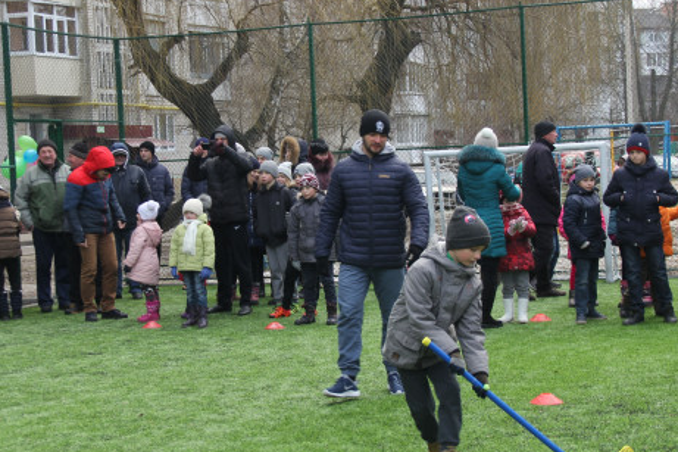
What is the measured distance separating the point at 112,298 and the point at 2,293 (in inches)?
56.3

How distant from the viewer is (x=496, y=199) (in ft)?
31.0

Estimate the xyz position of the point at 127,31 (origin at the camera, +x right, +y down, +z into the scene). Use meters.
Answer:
(-3.44, -3.15, 15.79)

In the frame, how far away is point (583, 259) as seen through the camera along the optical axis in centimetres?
963

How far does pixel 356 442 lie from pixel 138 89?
34.7ft

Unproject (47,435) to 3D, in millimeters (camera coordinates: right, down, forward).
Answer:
(-1868, 1340, 6264)

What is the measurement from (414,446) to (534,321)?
443cm

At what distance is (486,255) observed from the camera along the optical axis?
9452 millimetres

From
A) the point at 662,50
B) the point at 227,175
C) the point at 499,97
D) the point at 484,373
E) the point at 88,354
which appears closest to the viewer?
the point at 484,373

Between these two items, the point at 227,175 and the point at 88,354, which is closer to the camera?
the point at 88,354

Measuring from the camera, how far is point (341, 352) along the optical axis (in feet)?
22.8

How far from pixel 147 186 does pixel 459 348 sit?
782cm

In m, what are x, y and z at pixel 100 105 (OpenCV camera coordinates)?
(-3.64, -1.84, 14.87)

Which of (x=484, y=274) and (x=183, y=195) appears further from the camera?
(x=183, y=195)

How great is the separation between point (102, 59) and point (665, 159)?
38.3 feet

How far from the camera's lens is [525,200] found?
10.4m

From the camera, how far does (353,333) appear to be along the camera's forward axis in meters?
6.88

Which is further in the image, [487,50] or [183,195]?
[487,50]

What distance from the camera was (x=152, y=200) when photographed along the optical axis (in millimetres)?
11953

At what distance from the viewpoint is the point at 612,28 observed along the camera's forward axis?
15.4 meters

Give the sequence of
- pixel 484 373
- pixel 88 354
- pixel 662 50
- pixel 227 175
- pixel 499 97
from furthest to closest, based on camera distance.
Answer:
pixel 662 50
pixel 499 97
pixel 227 175
pixel 88 354
pixel 484 373

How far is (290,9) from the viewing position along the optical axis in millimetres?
15977

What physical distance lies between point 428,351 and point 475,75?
10355 millimetres
